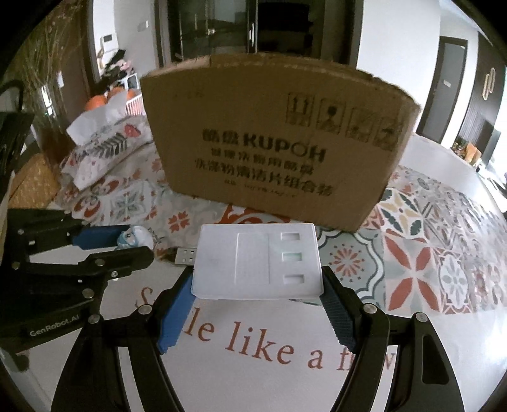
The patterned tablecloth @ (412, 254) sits 17.8 cm from the camera.
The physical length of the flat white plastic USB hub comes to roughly 7.3 cm.
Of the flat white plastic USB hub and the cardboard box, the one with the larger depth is the cardboard box.
